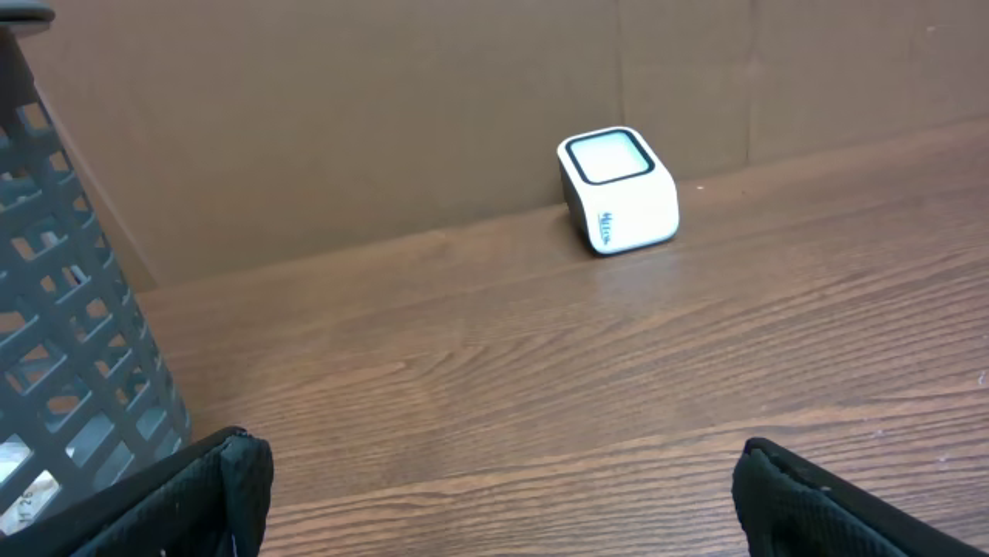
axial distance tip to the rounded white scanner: 39 centimetres
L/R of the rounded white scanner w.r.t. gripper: Right
